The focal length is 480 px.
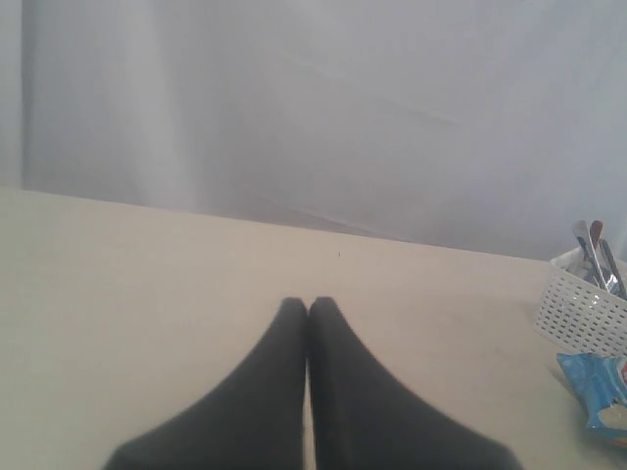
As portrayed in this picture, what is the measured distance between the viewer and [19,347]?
0.399 meters

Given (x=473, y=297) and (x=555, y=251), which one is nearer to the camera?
(x=473, y=297)

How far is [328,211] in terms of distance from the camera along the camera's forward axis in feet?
3.084

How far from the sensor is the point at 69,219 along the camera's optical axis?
0.620 metres

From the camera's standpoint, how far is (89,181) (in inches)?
31.89

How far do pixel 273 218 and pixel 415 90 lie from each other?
35.1cm

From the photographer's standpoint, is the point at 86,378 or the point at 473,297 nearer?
the point at 86,378

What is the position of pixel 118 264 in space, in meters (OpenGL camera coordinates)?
(-0.220, -0.058, -0.549)

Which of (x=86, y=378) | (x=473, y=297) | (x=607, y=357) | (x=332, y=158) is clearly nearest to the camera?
(x=86, y=378)

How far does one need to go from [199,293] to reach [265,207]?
0.388 m

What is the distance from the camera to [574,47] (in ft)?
2.899

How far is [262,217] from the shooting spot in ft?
2.999

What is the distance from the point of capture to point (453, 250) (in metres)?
0.849

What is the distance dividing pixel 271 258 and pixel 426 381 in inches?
10.39

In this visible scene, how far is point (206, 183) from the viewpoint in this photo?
862 mm

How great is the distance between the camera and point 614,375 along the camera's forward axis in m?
0.460

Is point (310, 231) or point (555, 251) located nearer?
point (310, 231)

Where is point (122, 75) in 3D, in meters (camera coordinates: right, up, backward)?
(-0.292, 0.213, -0.750)

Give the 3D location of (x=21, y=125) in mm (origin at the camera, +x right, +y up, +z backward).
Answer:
(-446, 135, -748)

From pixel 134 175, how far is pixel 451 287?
546 millimetres

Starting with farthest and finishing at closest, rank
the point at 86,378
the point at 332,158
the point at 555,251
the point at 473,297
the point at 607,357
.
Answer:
the point at 555,251 → the point at 332,158 → the point at 473,297 → the point at 607,357 → the point at 86,378

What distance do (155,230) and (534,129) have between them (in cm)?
73.0
